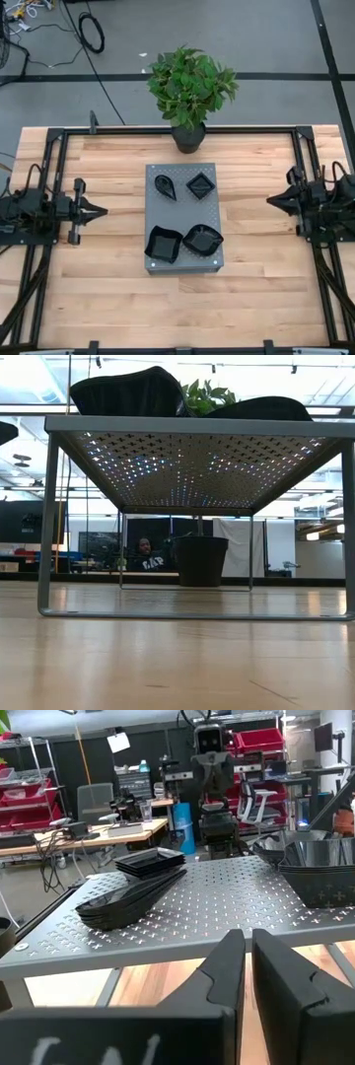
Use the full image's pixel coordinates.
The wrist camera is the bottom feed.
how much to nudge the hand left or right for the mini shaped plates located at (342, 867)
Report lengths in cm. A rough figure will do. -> Right: 8 cm
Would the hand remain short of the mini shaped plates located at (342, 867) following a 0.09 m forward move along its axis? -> Yes
